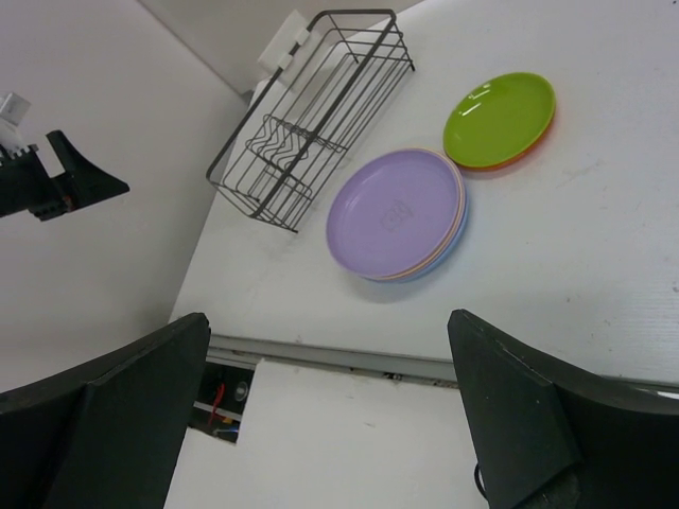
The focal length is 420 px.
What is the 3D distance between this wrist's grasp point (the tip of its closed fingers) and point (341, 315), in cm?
47.3

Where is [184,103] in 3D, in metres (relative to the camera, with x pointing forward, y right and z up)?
(1.069, -0.404, 0.396)

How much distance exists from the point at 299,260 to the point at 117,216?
1.571 feet

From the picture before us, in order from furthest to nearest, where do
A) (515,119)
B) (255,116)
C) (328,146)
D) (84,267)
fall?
(255,116)
(84,267)
(328,146)
(515,119)

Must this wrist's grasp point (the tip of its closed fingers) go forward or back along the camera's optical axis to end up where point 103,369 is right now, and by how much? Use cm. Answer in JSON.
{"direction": "back", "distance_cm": 6.1}

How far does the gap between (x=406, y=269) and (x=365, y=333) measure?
0.11 metres

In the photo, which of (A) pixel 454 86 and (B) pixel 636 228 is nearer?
(B) pixel 636 228

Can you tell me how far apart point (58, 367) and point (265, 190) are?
53.9cm

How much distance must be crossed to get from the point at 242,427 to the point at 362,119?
565 millimetres

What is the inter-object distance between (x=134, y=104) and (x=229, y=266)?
46.7 centimetres

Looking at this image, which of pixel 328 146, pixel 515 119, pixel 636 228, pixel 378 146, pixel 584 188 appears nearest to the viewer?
pixel 636 228

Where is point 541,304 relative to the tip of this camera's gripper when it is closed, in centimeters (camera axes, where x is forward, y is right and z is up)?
(29.9, 22.0, -3.1)

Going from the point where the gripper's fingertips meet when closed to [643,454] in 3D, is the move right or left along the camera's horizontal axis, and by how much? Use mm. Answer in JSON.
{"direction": "right", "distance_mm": 44}

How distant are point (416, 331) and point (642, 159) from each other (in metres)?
0.31

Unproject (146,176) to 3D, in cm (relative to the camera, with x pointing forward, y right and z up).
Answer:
(98.2, -45.9, 19.1)

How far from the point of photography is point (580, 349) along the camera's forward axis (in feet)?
1.34

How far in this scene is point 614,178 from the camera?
1.485 feet

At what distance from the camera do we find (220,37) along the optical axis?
40.21 inches

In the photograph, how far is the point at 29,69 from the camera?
31.57 inches

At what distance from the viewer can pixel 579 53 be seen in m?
0.54

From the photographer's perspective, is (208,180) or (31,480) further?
(208,180)

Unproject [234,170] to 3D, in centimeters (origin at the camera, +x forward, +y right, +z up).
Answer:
(100.3, -25.5, 21.0)

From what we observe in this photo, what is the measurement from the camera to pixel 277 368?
2.135 feet

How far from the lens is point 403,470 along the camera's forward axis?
46.6 cm

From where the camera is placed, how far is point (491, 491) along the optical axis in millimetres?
103

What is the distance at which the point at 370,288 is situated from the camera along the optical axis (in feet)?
1.98

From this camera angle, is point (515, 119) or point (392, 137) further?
point (392, 137)
